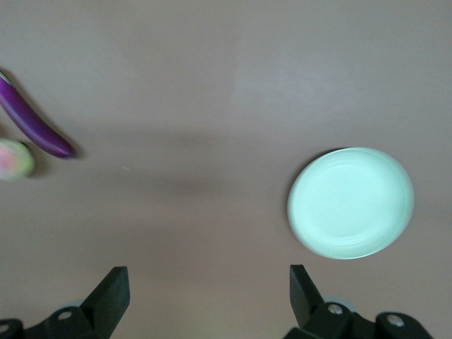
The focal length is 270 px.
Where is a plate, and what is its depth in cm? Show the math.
Pixel: (350, 203)
Opposite edges: (287, 203), (413, 203)
Size in the image = 413 − 287 = 126 px
Physical size ≈ 24.6 cm
Distance = focal length × physical size / size in the image = 270 × 24.6 / 126 = 52.7 cm
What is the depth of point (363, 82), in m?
0.488
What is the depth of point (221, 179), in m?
0.549
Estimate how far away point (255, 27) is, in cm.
48.2
